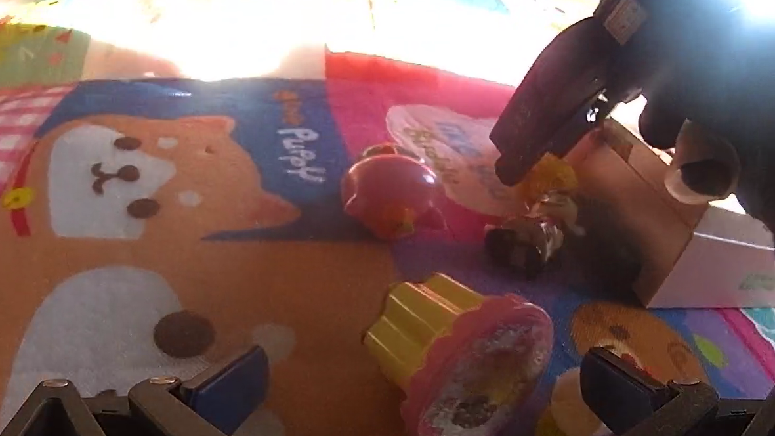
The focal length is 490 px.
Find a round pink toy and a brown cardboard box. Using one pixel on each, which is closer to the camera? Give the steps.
Round pink toy: at (392, 192), depth ≈ 21.9 cm
Brown cardboard box: at (649, 218), depth ≈ 24.8 cm
Depths: 21.9 < 24.8
Closer to the camera: round pink toy
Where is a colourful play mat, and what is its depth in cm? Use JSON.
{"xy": [158, 206], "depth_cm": 20.9}
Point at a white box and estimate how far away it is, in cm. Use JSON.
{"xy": [743, 257], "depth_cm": 24.0}
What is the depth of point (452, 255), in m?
0.241
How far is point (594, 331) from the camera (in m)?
0.222
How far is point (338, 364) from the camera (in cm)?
16.9
